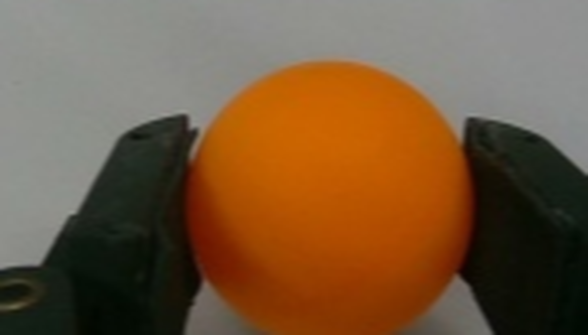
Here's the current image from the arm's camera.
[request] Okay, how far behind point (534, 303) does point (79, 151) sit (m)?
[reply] 0.062 m
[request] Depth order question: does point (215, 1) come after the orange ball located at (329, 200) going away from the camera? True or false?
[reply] true
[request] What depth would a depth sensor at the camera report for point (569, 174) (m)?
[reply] 0.083 m
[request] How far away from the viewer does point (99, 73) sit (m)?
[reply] 0.148 m
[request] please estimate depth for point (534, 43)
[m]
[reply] 0.159 m
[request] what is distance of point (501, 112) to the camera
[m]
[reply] 0.150 m
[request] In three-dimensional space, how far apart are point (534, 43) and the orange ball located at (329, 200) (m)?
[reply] 0.101 m
